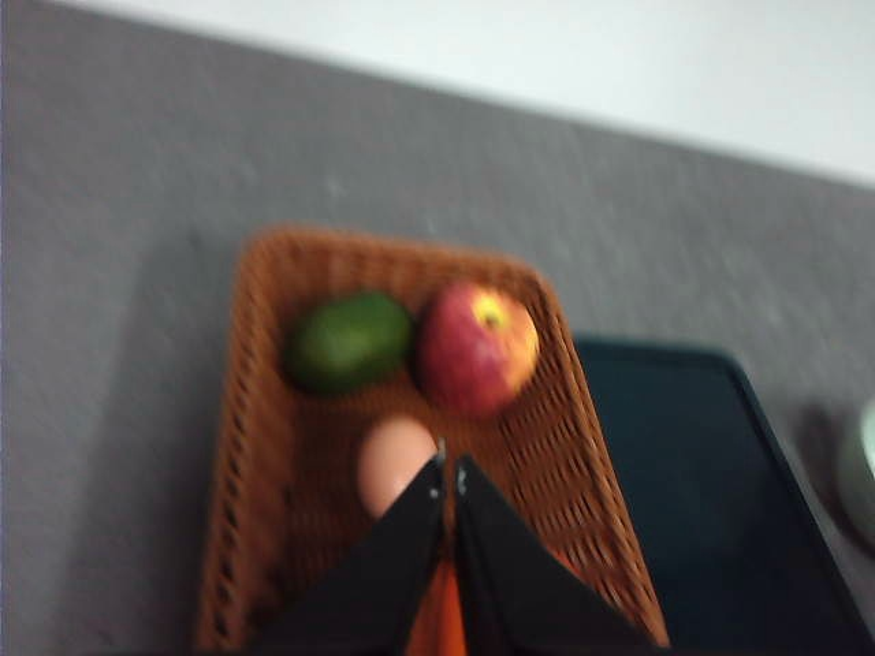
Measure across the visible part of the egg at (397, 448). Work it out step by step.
True size: about 4.8 cm
Opposite edges: (359, 492), (418, 424)
Size in pixels = sqrt((418 - 359)^2 + (492 - 424)^2) = 90 px
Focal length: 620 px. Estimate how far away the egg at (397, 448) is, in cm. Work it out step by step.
Depth = focal length * true size / size in pixels = 620 * 4.8 / 90 = 33.1 cm
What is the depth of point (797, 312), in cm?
59.8
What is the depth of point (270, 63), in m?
0.592
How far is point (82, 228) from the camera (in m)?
0.402
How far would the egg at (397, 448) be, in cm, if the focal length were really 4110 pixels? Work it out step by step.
Depth = focal length * true size / size in pixels = 4110 * 4.8 / 90 = 219.2 cm
